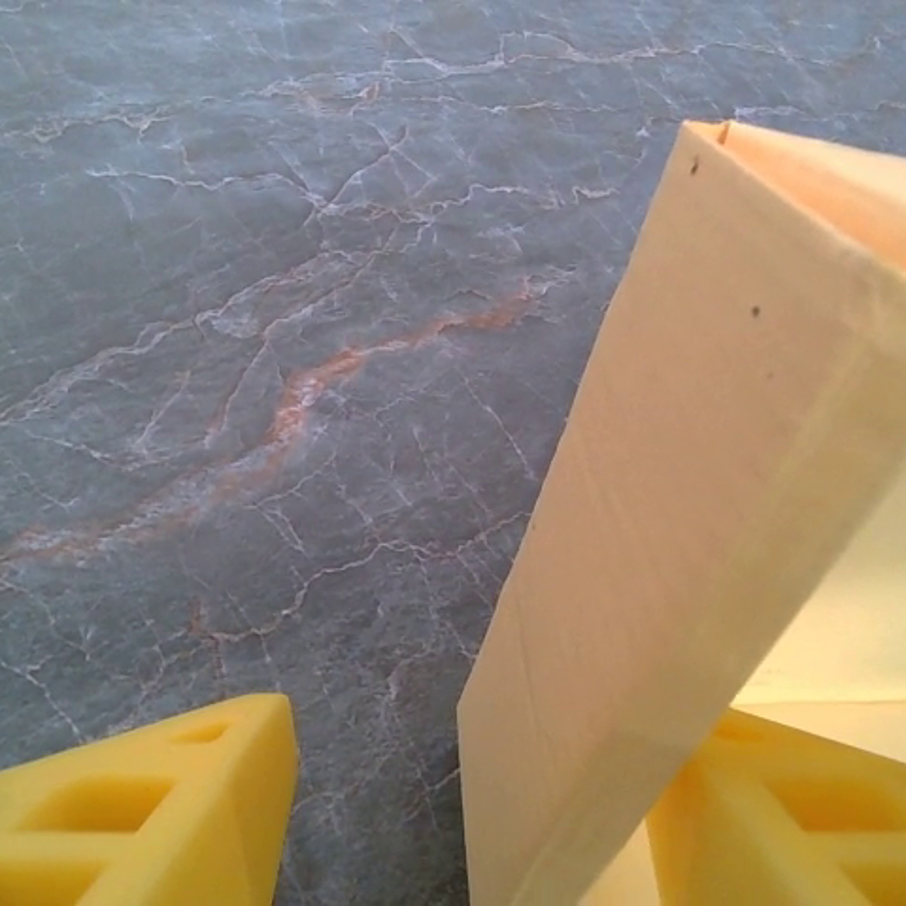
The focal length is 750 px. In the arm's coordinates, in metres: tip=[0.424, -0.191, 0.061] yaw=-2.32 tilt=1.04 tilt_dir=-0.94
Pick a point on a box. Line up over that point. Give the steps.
Box: pixel (748, 435)
Spot straight below the gripper: (386, 783)
Offset right in the image ≈ 0.007 m
Offset up in the image ≈ 0.012 m
Image right, in the arm's axes = (cos(yaw), sin(yaw)) = (cos(-2.32), sin(-2.32)) = (-0.681, -0.732)
Image up, in the arm's axes = (-sin(yaw), cos(yaw)) = (0.732, -0.681)
Move = offset right × image right + offset up × image up = 0.007 × (-0.681, -0.732) + 0.012 × (0.732, -0.681) = (0.004, -0.013) m
Target = tip + move = (0.424, -0.191) + (0.004, -0.013) = (0.428, -0.204) m
Length of the move = √(0.004² + (-0.013)²) = 0.014 m
Lined up already (within 0.02 m)? 0.014 < 0.02, so yes
